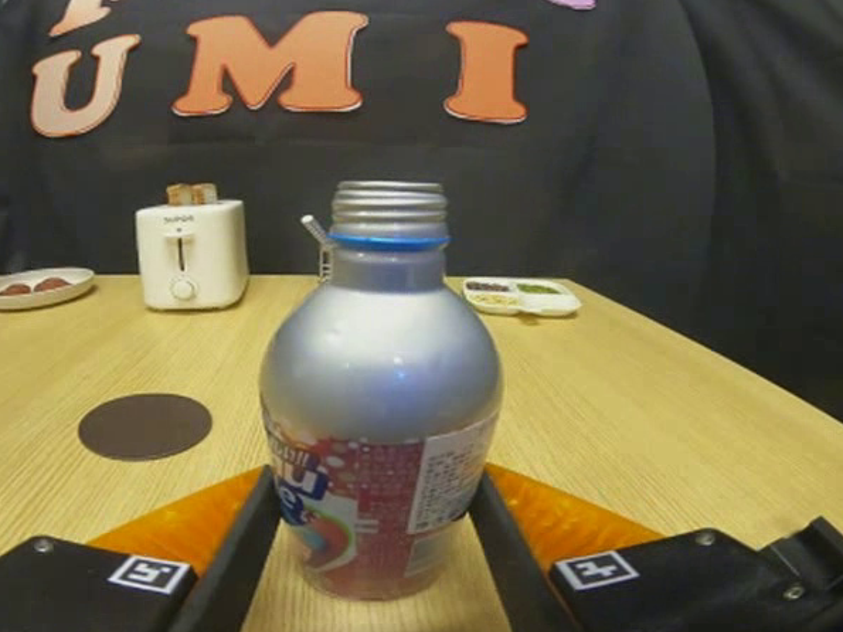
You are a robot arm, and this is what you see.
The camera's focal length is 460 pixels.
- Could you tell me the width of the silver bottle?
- approx. 2.5 inches
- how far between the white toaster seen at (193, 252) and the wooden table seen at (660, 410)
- approx. 20.7 inches
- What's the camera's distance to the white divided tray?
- approx. 22.8 inches
